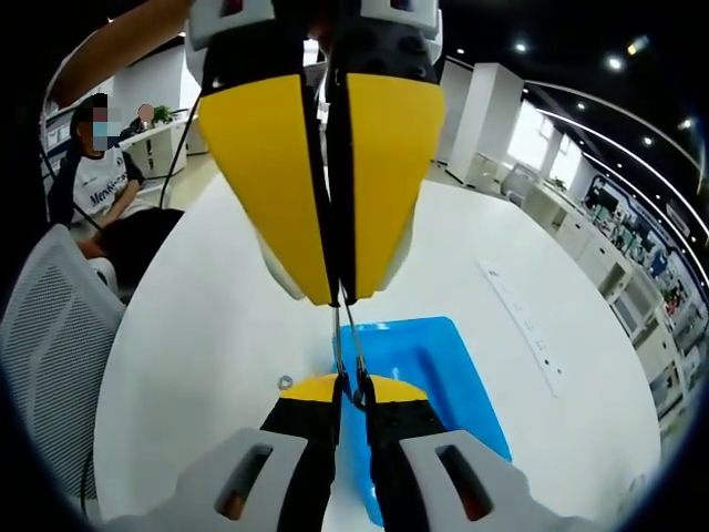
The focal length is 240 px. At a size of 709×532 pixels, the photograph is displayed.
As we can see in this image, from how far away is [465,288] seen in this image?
34.7 cm

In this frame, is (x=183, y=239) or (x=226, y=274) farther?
(x=183, y=239)

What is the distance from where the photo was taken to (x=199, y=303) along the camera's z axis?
0.781 feet

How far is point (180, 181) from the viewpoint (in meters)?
2.189

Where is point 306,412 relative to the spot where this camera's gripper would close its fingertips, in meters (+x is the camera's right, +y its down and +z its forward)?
(-0.022, -0.011, -0.053)

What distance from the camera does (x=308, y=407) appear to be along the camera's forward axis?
0.076m

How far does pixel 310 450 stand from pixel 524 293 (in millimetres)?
462

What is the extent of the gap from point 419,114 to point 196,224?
1.462ft

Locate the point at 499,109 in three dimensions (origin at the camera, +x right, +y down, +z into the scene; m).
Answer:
(2.475, -2.828, 2.775)

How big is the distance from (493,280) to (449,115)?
453.1 centimetres

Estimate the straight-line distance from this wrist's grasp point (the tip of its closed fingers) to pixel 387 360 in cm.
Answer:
11.4

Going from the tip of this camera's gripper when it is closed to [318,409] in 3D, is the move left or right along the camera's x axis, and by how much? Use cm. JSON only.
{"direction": "left", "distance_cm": 1.8}

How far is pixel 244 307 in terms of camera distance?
0.820ft

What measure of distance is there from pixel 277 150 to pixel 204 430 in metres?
0.225

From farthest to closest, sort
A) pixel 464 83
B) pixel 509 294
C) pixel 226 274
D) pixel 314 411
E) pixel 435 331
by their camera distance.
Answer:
pixel 464 83
pixel 509 294
pixel 226 274
pixel 435 331
pixel 314 411

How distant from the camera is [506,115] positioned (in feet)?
9.344

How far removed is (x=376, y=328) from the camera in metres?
0.201

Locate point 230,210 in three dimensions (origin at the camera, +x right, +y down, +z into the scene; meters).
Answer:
(-0.249, -0.122, 0.406)

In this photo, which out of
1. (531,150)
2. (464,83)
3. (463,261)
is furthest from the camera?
(531,150)

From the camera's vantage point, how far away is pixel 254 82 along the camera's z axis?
0.030 meters

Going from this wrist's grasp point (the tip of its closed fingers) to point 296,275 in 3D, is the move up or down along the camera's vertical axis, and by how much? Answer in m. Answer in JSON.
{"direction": "up", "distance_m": 0.061}

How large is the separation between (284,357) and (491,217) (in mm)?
687

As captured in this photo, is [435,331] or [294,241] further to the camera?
[435,331]

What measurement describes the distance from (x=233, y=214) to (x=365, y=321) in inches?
12.74

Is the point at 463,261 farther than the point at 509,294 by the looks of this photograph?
Yes

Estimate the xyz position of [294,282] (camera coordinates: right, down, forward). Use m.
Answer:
(-0.013, 0.002, 0.046)

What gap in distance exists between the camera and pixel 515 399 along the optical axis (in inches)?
8.14
